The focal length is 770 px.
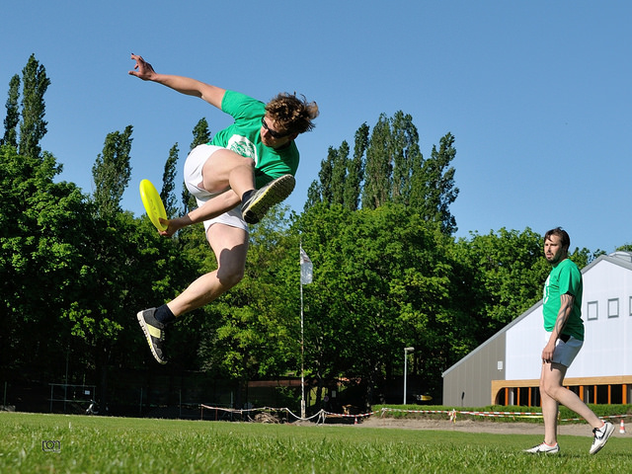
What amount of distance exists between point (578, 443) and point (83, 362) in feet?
136

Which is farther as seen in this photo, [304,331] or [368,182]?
[368,182]

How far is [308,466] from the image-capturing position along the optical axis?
12.4ft

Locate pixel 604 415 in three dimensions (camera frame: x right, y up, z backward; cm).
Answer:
(1123, -693, -2998)

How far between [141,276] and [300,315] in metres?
10.0

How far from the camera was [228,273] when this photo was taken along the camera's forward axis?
6.30 metres

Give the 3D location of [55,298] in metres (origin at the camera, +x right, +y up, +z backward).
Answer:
(-13.01, -3.09, -38.56)

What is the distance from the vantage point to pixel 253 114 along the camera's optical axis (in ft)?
21.6

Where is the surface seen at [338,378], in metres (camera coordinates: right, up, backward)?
(1.57, -10.04, -54.62)

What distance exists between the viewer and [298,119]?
20.7 ft

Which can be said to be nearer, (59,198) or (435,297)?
(59,198)

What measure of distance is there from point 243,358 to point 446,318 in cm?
1364

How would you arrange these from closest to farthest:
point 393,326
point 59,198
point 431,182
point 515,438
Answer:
point 515,438 → point 59,198 → point 393,326 → point 431,182

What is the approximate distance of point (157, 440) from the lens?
5.32 m

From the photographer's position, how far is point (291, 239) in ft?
173

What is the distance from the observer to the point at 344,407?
50906 mm

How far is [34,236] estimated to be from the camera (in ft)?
123

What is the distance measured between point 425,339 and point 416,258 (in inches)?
217

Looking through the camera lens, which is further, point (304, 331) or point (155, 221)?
point (304, 331)

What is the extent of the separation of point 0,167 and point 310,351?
21.5 m

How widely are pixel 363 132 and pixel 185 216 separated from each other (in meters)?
60.4

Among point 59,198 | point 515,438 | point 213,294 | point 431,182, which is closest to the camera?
point 213,294

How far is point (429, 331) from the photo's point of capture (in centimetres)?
4788
